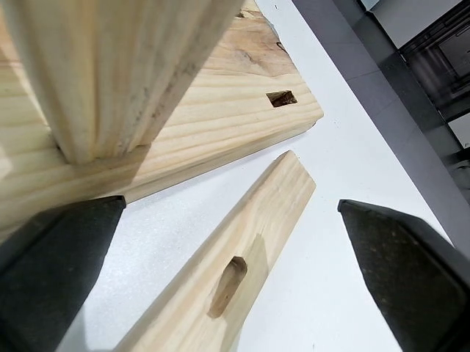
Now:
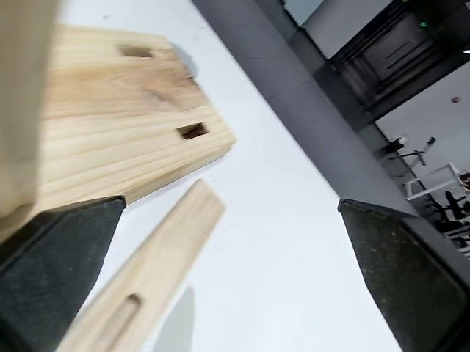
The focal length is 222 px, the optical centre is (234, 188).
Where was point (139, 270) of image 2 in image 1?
[239, 235]
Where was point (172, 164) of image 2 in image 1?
[267, 130]
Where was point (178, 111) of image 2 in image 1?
[268, 76]
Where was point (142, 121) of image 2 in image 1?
[239, 80]
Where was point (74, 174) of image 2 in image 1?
[181, 125]
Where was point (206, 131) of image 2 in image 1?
[294, 101]
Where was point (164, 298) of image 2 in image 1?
[262, 270]
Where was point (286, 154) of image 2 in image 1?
[368, 140]
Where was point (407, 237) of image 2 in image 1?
on the gripper
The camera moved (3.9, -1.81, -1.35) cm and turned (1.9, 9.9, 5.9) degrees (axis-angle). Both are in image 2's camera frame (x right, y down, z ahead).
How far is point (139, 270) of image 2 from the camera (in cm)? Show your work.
In image 1: (239, 235)
Lens distortion: small
Without the rotation = (239, 235) rotated by (-1.9, -9.9, -5.9) degrees = (206, 244)
Parallax in x = 206 - 139 = 67 px
Pixels from centre = 206 - 234 = -28 px
Depth = (focal length * move right - pixels from centre * move ahead) / parallax = (222 * 3.9 - (-28) * (-1.35)) / 67 = (865.8 - 37.8) / 67 = 828 / 67 = 12.4 cm
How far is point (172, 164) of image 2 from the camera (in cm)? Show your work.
In image 1: (267, 130)
Lens distortion: small
Without the rotation = (267, 130) rotated by (-1.9, -9.9, -5.9) degrees = (223, 137)
Parallax in x = 223 - 172 = 51 px
Pixels from centre = 223 - 234 = -11 px
Depth = (focal length * move right - pixels from centre * move ahead) / parallax = (222 * 3.9 - (-11) * (-1.35)) / 51 = (865.8 - 14.85) / 51 = 850.95 / 51 = 16.7 cm
